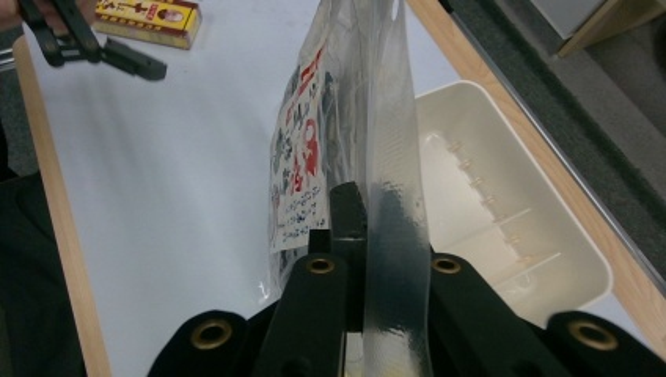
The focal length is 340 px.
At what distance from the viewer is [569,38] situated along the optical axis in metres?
1.283

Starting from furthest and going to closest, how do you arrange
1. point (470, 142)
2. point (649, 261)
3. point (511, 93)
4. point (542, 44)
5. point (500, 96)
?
point (542, 44)
point (511, 93)
point (649, 261)
point (500, 96)
point (470, 142)

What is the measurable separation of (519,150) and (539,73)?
1.237 m

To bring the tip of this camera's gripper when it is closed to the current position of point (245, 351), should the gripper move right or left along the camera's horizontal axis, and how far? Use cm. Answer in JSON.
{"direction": "left", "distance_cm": 2.3}

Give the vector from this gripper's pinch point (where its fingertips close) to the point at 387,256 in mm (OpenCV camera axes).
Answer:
(3, 8, -39)

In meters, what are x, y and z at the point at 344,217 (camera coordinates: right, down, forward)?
(0.003, 0.008, 0.091)

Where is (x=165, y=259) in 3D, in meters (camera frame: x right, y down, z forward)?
(-0.169, 0.073, 0.344)

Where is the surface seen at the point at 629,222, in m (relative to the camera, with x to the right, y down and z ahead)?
(0.972, 0.112, 1.109)

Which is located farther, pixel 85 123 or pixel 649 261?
pixel 649 261

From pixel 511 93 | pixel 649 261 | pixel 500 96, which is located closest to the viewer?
pixel 500 96

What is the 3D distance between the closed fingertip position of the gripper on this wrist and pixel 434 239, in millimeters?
287

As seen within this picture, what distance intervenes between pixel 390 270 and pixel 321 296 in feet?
0.055

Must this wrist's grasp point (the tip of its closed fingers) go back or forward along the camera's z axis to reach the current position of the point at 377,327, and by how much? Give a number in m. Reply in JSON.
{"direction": "back", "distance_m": 0.041}

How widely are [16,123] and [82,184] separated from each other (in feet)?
3.108

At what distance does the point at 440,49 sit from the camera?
1.587ft

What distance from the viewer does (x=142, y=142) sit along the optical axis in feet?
1.275

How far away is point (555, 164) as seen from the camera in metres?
0.454

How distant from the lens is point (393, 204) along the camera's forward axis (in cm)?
7.5

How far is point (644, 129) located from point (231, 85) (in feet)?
5.027

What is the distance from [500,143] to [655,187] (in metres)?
1.247

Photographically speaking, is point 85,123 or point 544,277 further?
point 85,123

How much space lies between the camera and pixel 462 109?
375mm

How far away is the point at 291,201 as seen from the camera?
0.188m

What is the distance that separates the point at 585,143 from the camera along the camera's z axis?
1211mm

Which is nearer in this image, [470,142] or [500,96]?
[470,142]

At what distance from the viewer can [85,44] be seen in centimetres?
22.7

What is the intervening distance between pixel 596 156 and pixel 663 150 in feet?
0.899
